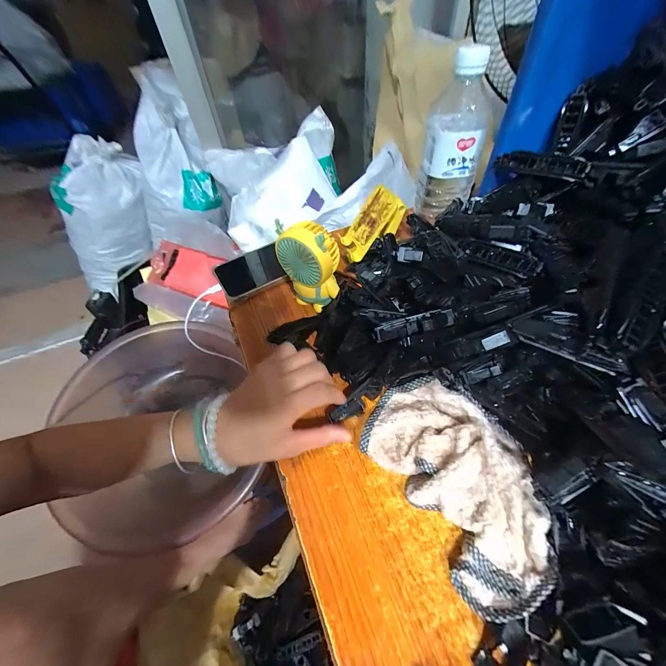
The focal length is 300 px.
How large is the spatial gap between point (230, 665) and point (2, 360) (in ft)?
4.35

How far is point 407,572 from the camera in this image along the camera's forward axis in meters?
0.21

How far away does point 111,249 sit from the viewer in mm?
1042

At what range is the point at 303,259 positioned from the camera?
0.31m

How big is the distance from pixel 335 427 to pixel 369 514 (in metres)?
0.07

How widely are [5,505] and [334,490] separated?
0.28 m

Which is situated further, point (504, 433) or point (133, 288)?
point (133, 288)

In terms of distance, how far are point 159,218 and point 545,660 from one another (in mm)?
1220

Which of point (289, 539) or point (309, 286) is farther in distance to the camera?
point (289, 539)

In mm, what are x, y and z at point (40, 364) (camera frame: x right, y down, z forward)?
(-1228, 132, 1243)

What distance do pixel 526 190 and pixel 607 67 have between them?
13.3 cm

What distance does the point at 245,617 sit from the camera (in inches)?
19.62

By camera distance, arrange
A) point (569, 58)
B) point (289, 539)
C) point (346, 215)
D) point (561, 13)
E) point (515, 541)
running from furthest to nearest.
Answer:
point (346, 215) → point (289, 539) → point (569, 58) → point (561, 13) → point (515, 541)

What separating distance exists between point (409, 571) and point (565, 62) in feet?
1.46

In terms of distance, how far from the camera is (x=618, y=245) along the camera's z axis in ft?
0.70

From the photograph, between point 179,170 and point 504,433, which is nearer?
point 504,433

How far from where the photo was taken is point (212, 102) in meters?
1.02

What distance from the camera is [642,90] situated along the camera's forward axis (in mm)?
262

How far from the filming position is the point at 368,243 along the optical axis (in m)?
0.39

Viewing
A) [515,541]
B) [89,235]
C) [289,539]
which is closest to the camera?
[515,541]

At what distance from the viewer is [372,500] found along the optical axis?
24.2cm

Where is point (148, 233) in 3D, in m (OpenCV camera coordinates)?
(-0.646, -0.348, 1.036)

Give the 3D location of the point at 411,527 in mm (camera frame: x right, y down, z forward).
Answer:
(61, 151, 230)
